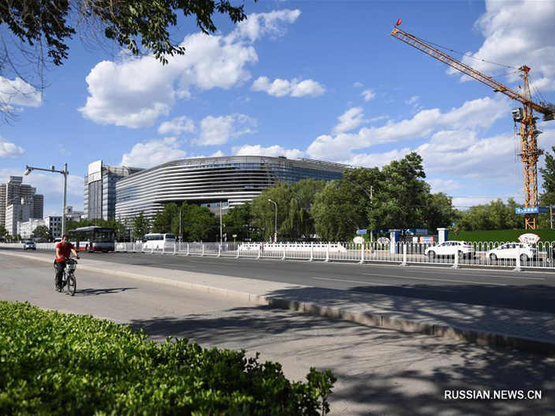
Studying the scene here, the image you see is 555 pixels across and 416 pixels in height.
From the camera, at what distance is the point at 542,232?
39.7m

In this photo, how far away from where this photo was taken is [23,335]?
4188 millimetres

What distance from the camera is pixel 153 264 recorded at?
79.9 ft

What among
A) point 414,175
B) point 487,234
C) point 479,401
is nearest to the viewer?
point 479,401

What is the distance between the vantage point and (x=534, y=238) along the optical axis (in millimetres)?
21445

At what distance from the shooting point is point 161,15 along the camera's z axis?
6634 mm

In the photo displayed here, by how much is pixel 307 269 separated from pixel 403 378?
16.7 metres

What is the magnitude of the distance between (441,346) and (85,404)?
16.9ft

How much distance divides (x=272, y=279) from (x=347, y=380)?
436 inches

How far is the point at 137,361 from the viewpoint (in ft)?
10.3

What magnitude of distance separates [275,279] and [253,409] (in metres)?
13.2

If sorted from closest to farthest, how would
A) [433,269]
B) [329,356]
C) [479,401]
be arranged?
[479,401] → [329,356] → [433,269]

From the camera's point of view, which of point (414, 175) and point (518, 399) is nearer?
point (518, 399)

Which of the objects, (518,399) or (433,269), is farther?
(433,269)

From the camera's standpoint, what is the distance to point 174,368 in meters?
3.00

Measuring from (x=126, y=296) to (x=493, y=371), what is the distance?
31.4 feet

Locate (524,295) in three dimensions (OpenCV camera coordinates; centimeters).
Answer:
(668, 237, 1085)

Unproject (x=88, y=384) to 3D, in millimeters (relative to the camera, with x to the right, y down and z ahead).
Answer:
(-1233, 1154, 2608)

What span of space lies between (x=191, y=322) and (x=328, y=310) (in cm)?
277

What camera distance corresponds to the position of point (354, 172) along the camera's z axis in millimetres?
56419

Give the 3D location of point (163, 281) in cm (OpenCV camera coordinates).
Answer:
(-411, 266, 1435)

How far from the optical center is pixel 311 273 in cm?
1855

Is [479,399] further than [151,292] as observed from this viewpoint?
No
